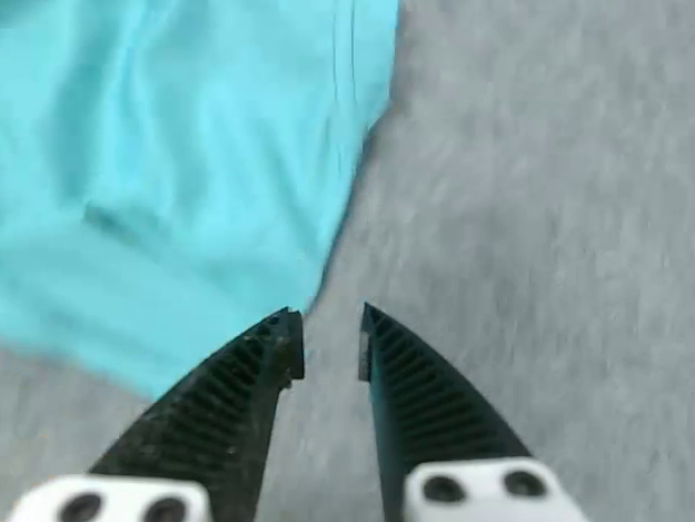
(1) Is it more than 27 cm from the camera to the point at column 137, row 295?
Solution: No.
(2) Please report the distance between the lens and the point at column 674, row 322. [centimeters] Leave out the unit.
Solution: 28.0
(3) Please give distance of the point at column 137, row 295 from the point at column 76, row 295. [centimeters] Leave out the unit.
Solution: 2.3
